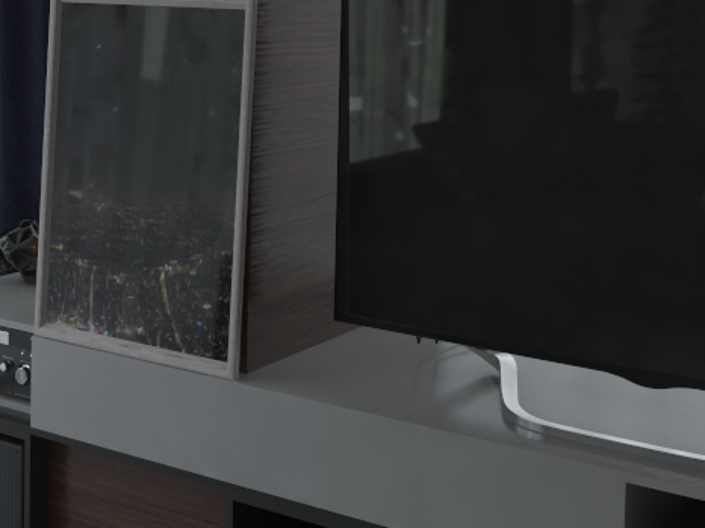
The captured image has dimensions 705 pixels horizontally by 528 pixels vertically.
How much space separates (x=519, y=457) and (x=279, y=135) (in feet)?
2.44

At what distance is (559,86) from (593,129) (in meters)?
0.09

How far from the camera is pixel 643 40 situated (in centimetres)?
219

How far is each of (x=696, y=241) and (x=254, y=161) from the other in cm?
80

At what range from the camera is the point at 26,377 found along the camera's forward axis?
2835 mm

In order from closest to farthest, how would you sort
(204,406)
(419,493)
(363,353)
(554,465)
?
(554,465)
(419,493)
(204,406)
(363,353)

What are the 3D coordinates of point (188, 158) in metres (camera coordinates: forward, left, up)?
(2.50, 0.31, 0.20)

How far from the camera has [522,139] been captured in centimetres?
233

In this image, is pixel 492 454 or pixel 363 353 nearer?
pixel 492 454

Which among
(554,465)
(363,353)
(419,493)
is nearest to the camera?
(554,465)

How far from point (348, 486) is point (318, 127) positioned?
2.27 ft

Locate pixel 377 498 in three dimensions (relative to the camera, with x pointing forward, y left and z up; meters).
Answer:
(2.37, -0.04, -0.39)

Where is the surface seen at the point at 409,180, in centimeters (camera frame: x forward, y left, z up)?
(246, -10, 15)

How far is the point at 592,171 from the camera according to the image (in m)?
2.27

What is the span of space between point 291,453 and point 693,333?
0.73 metres

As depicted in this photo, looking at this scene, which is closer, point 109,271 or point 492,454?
point 492,454

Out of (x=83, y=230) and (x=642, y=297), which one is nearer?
(x=642, y=297)

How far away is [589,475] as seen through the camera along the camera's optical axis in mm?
2151

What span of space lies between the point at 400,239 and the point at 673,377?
1.78ft

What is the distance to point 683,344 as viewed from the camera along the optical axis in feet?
7.38

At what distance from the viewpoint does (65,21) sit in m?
2.62

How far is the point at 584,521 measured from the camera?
2.17 meters

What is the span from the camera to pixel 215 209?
2481 mm
